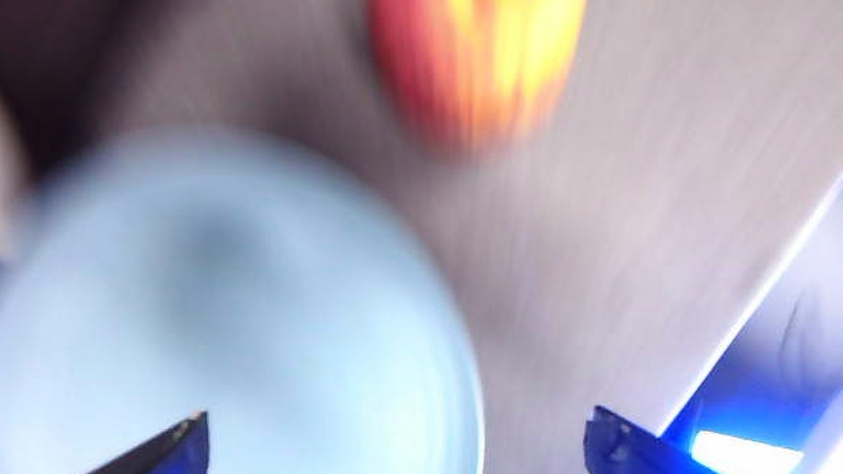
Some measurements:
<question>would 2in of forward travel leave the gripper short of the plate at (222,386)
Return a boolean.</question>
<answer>true</answer>
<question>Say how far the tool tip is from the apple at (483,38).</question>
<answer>approximately 12.1cm</answer>
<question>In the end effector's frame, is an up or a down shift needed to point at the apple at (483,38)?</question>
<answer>up</answer>
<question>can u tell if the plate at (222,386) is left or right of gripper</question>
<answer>left</answer>
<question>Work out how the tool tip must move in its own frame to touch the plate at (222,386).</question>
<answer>left 6.8cm, down 4.5cm, forward 10.3cm</answer>
